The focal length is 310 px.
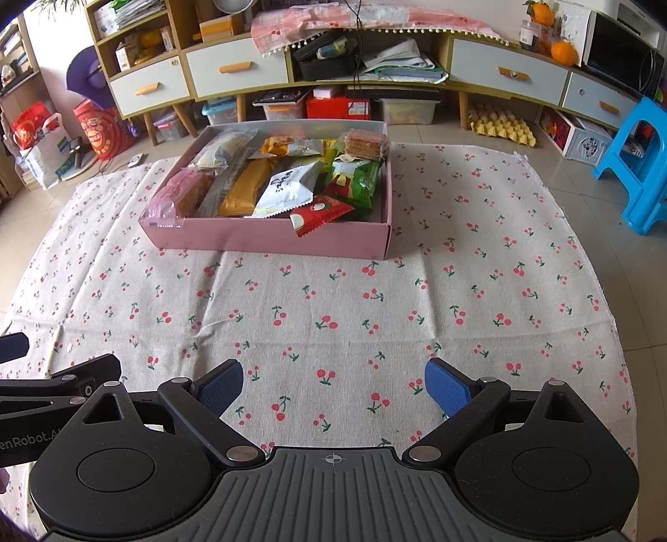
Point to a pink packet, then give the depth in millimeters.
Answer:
(184, 196), 274 millimeters

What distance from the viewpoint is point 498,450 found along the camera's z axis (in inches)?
2.01

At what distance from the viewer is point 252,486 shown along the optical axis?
4.5cm

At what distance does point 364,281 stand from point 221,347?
13.4cm

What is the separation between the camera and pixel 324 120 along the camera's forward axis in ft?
1.186

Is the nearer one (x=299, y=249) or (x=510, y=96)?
(x=299, y=249)

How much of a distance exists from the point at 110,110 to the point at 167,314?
4.672 feet

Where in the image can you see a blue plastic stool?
[638, 166]

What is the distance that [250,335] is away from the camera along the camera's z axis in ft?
0.807

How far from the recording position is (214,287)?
0.274m

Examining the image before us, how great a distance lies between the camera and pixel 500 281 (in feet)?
0.860

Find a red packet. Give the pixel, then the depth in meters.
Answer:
[321, 212], 0.248 meters

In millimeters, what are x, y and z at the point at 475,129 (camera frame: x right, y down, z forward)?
(537, -608, 998)

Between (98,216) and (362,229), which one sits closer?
(362,229)

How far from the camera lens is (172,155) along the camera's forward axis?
1.060m

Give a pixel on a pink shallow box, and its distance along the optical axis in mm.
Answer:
(267, 237), 274 mm

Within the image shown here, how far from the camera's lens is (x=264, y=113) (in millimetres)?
1103

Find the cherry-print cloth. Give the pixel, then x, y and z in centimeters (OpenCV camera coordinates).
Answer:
(334, 300), at (-0.1, 1.1, 26.1)

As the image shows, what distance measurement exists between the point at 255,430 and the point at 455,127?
121.3cm

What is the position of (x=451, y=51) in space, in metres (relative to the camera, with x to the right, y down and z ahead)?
(0.380, -0.768, 0.745)

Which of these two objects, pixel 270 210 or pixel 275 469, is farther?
pixel 270 210

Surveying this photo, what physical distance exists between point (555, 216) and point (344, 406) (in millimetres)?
319

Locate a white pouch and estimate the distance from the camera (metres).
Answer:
(288, 187), 0.267 metres
